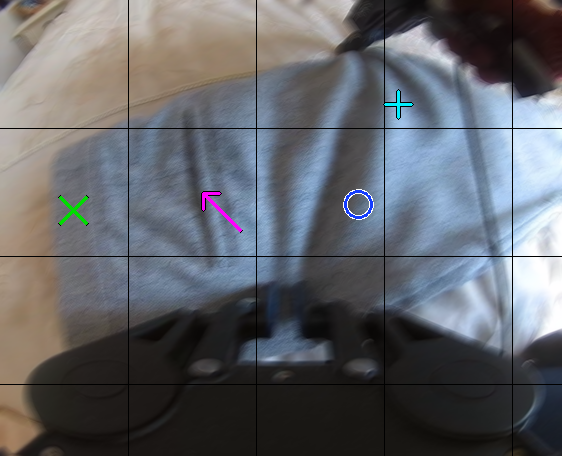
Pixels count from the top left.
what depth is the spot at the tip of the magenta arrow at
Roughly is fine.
15 cm
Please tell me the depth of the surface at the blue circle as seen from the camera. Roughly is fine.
15 cm
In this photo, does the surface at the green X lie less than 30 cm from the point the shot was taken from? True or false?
True
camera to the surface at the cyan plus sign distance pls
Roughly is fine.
16 cm
